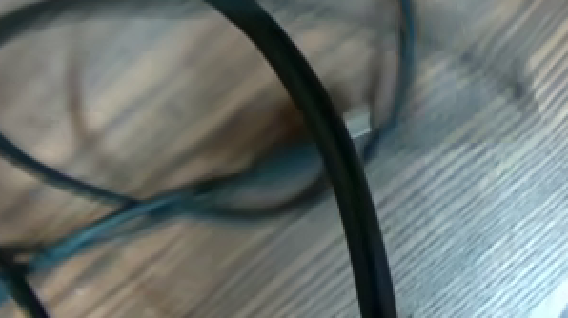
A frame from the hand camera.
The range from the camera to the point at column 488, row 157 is 20.9cm.
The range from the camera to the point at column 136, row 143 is 21.0cm.
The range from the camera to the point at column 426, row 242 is 21.7cm.
